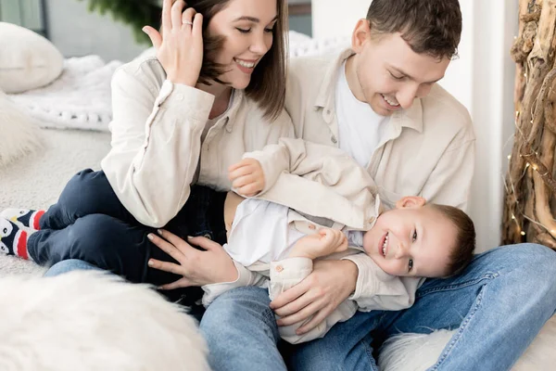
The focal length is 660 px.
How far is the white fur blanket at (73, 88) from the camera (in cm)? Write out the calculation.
Edge pixels: (10, 96), (110, 95)
Physical span ≈ 30.4 cm
Apparent span = √((110 − 10)² + (96 − 95)²) = 100 px
Distance = focal length × physical span / apparent span = 660 × 30.4 / 100 = 200.6 cm
